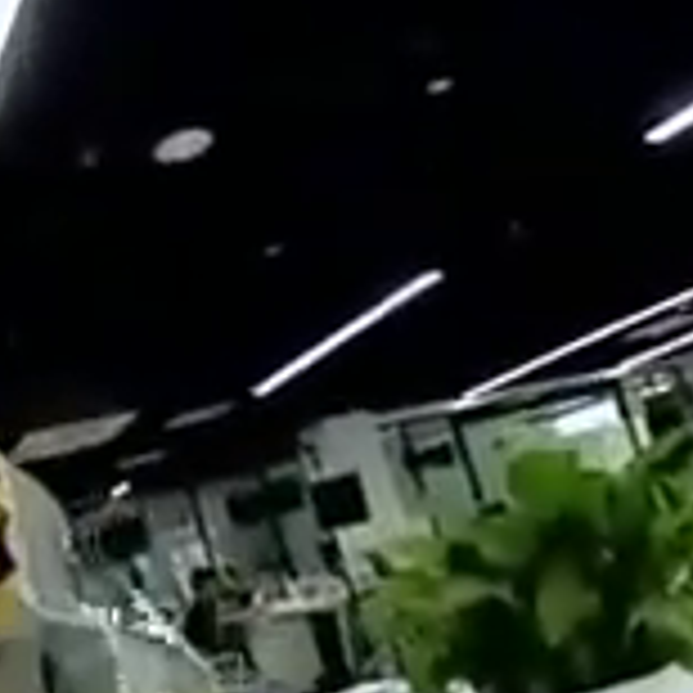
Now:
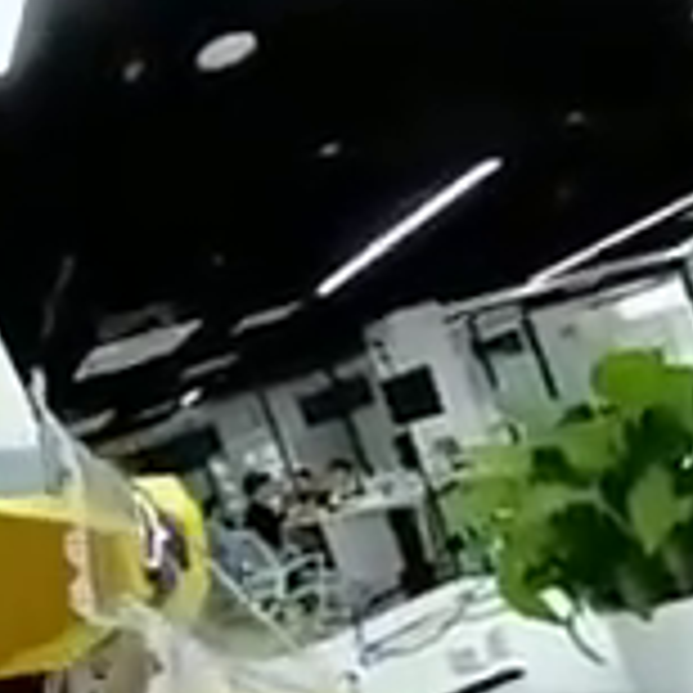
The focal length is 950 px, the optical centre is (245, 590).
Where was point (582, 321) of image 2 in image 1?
[514, 435]
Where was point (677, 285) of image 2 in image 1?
[611, 405]
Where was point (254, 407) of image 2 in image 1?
[182, 504]
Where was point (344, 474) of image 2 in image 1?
[268, 576]
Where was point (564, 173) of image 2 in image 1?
[503, 288]
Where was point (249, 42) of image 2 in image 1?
[204, 139]
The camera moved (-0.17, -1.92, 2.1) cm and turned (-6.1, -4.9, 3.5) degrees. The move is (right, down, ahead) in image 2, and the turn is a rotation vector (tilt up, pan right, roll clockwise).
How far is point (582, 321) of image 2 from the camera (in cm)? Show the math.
Match in image 1: (514, 435)
Lens distortion: too large to triangulate
Depth ≈ 544.5 cm
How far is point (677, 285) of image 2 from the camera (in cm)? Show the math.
Match in image 1: (611, 405)
Lens distortion: too large to triangulate
Depth ≈ 518.3 cm
